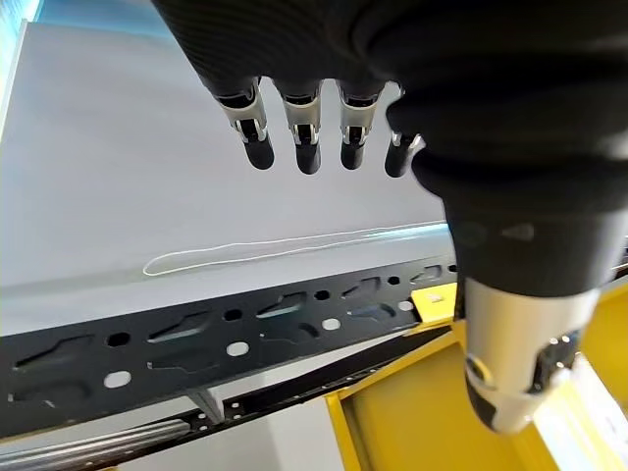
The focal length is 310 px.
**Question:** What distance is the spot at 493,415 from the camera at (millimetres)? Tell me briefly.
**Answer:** The spot at 493,415 lies at roughly 87 mm from the camera.

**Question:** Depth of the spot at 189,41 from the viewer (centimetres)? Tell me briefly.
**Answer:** In camera coordinates, the spot at 189,41 has a depth of 7.6 cm.

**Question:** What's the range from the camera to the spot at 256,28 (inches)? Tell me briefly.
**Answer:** The estimated depth of the spot at 256,28 from the camera is 2.7 in.

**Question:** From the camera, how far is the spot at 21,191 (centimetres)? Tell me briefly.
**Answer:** The spot at 21,191 lies at roughly 84.1 cm from the camera.

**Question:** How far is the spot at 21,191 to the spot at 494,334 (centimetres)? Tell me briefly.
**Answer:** The spot at 494,334 lies at a distance from the spot at 21,191 of about 117.3 cm.

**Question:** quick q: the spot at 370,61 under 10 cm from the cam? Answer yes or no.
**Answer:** yes

